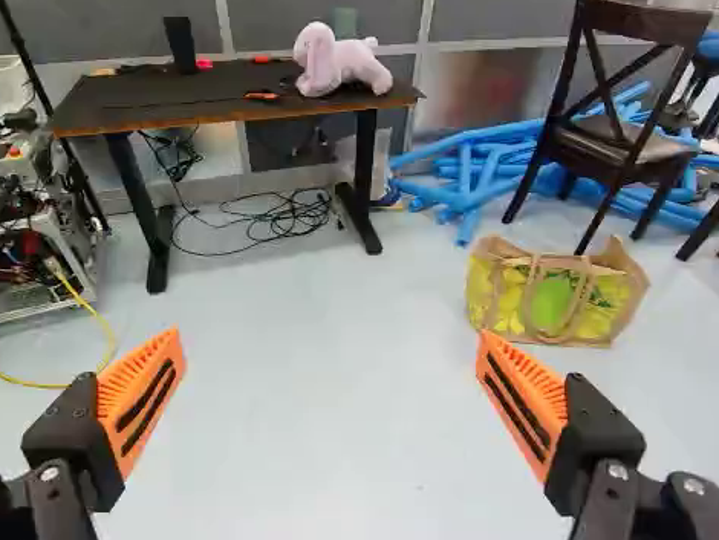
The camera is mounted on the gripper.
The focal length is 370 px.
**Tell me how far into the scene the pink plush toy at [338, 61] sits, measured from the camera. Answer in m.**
1.082 meters

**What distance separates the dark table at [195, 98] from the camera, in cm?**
106.3 centimeters

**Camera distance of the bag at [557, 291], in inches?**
48.7 inches

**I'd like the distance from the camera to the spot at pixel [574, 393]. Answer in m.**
0.136 meters

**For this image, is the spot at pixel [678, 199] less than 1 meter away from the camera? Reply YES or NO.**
NO

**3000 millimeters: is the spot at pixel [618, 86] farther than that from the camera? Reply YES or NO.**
NO

